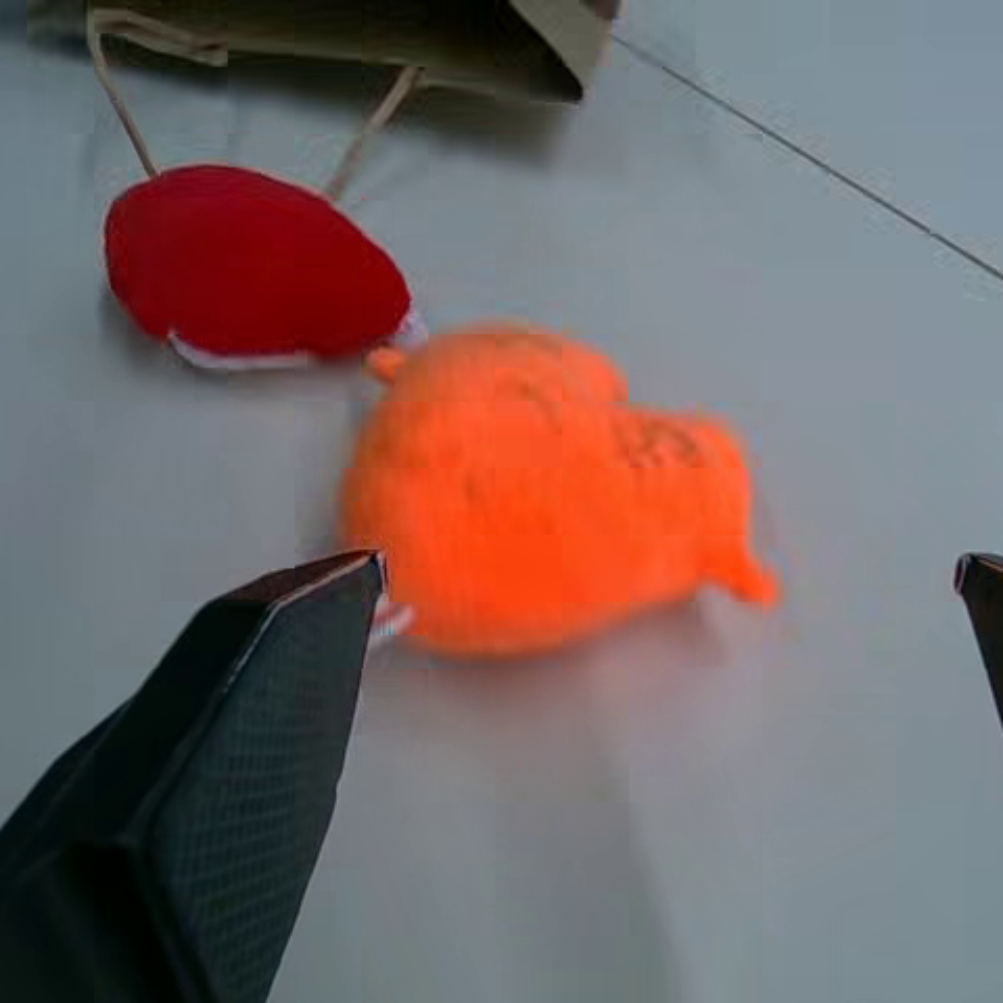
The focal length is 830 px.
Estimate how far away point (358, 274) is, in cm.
21.6
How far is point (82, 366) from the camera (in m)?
0.220
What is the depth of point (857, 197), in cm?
36.4
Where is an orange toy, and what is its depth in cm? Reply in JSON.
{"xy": [535, 515], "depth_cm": 15.8}
